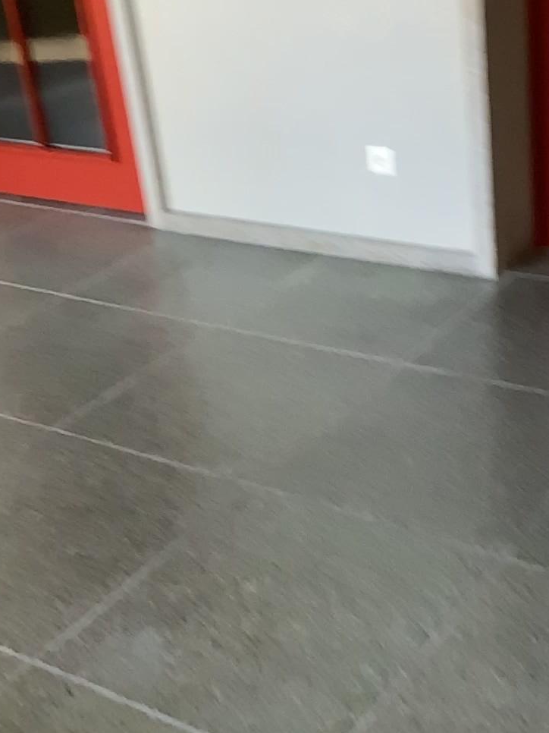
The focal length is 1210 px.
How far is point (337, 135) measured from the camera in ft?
13.1

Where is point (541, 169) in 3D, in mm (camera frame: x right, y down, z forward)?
(864, -635, 3837)

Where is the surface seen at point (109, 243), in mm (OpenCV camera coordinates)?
(-610, -458, 4544)

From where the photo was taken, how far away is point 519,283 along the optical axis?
3.75 metres

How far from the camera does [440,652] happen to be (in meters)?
2.27

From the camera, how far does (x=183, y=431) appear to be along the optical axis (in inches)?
125

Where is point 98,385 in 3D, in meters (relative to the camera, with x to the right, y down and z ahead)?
(-0.50, 0.05, 3.47)

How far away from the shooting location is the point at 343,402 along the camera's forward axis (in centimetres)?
320

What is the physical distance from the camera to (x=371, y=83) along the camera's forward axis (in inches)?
151

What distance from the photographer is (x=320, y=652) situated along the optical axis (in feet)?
7.62

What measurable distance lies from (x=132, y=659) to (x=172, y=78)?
252 cm

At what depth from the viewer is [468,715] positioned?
2.11 m

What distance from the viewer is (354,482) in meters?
2.85
